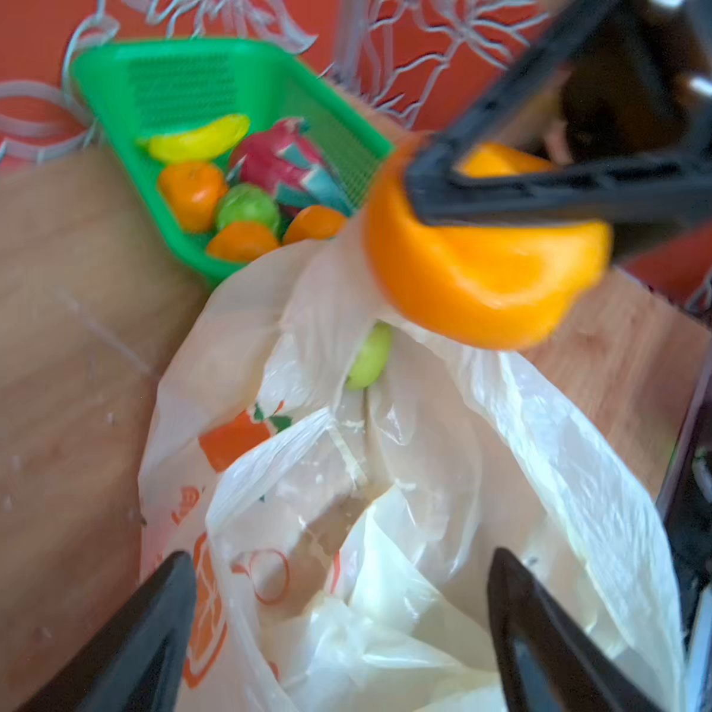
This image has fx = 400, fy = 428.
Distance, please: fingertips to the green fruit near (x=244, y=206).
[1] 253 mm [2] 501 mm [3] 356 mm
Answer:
3
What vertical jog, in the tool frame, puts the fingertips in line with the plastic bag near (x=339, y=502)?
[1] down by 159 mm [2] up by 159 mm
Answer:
1
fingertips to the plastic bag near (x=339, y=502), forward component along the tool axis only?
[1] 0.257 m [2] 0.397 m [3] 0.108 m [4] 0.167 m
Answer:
4
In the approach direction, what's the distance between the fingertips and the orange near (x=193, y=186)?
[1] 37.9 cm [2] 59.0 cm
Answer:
1
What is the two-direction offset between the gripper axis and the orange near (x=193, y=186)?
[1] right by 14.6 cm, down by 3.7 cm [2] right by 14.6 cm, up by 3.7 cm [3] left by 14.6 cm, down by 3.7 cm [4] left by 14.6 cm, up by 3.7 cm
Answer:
4
